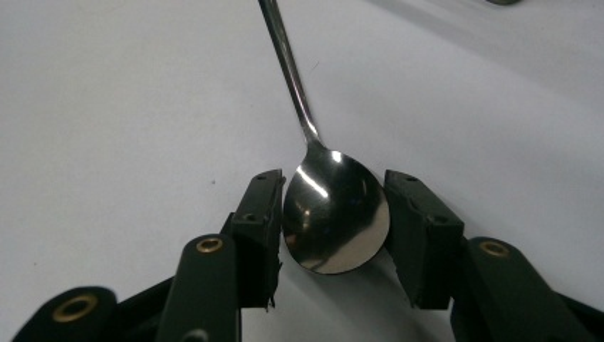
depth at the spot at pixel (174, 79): 5.9 inches
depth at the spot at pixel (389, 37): 5.5 inches
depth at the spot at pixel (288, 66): 5.6 inches
